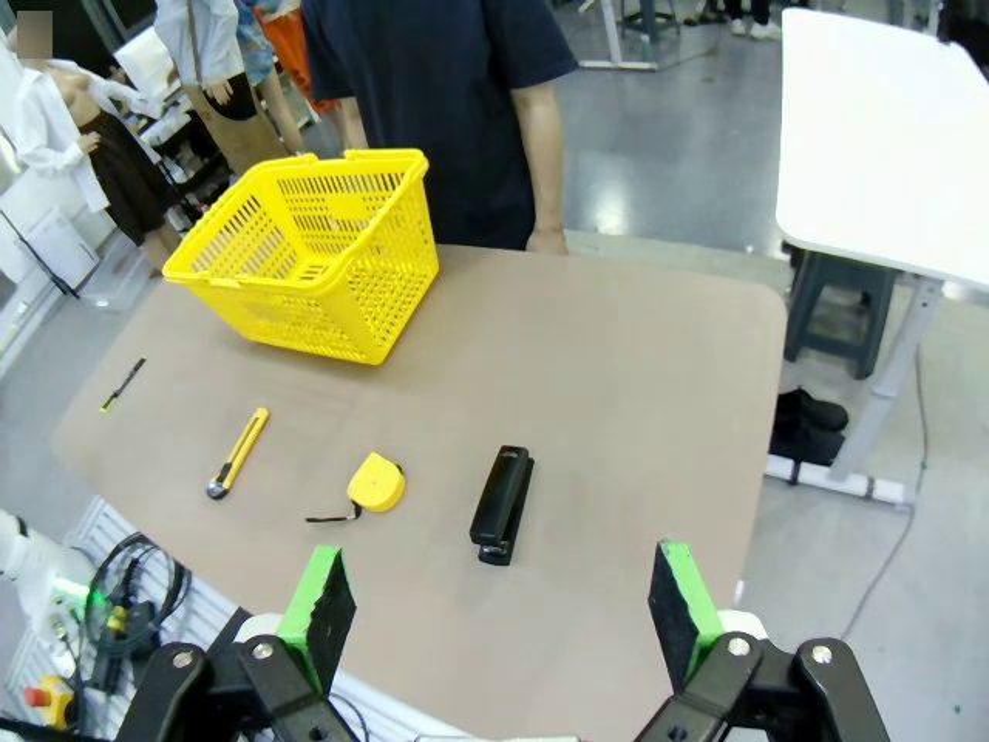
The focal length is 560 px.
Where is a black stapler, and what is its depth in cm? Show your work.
Position in the image: (502, 498)
Edges: (486, 561), (514, 447)
Apparent size = √((514 - 486)² + (561 - 447)²) = 117 px
Actual size ≈ 11.8 cm
Distance = focal length · actual size / apparent size = 560 · 11.8 / 117 = 56.5 cm
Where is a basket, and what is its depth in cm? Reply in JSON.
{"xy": [314, 255], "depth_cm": 91.1}
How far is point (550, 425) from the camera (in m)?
0.617
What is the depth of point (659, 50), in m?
3.107
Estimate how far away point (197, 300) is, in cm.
97.6
